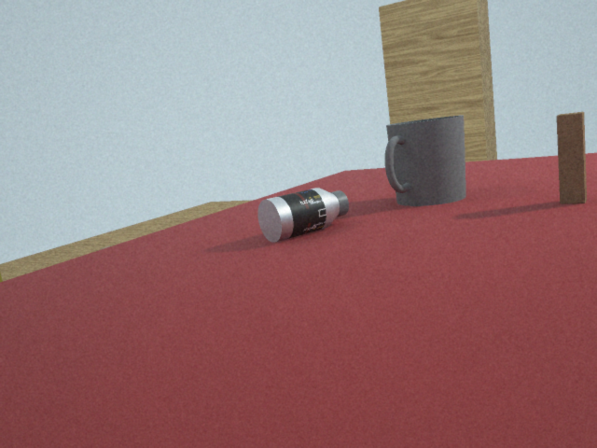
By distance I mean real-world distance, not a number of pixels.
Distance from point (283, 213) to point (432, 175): 0.213 metres
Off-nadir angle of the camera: 79 degrees
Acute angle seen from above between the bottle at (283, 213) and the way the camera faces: 57 degrees
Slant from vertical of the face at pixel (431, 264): 90 degrees
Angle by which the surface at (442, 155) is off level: 88 degrees
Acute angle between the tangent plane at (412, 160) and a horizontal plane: 88 degrees
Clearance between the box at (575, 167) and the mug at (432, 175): 0.118 metres
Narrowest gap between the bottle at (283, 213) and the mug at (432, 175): 0.067 metres
